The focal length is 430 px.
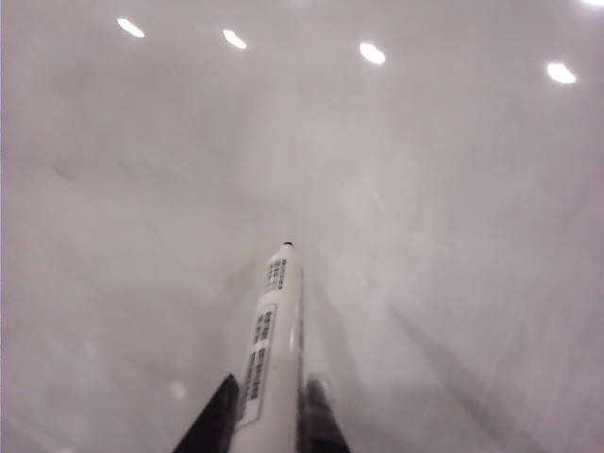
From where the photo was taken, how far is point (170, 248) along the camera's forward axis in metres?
0.28

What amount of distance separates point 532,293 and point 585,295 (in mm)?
21

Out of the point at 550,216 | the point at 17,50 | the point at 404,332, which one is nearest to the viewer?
the point at 550,216

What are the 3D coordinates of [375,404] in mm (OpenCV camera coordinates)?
(37, 97, 233)

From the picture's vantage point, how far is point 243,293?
0.27m

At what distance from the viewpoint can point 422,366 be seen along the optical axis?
0.22 m

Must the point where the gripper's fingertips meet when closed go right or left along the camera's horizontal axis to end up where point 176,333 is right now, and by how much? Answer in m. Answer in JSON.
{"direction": "left", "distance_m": 0.078}

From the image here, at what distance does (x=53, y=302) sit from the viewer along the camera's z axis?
318 millimetres

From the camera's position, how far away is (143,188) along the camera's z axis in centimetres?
28.4

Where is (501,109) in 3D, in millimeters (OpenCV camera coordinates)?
(92, -55, 205)

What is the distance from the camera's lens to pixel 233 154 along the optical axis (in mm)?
263

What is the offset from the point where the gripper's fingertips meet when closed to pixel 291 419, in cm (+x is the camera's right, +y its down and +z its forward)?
(0.6, 0.1, -1.1)

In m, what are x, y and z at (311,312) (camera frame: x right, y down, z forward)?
(0.003, 0.050, 0.246)

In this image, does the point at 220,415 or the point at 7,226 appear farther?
the point at 7,226

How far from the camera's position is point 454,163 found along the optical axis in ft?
0.70

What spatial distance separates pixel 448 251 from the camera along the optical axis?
0.704 feet

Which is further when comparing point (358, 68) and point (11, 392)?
point (11, 392)

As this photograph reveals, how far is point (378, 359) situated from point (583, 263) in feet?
0.35

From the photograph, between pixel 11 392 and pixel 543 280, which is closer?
pixel 543 280

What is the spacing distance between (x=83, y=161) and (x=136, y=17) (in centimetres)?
10.1

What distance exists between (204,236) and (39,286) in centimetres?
14.5

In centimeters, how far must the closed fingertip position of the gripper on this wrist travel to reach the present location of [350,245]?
14.6

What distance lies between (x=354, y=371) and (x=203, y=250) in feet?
0.39

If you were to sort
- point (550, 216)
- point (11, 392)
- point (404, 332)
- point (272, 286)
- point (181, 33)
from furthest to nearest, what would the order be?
point (11, 392) > point (181, 33) > point (404, 332) > point (550, 216) > point (272, 286)

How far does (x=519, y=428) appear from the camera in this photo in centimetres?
20.5

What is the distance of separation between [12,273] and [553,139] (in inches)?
14.39

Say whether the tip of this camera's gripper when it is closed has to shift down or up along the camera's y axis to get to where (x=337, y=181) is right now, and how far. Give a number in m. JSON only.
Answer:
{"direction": "up", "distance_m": 0.061}
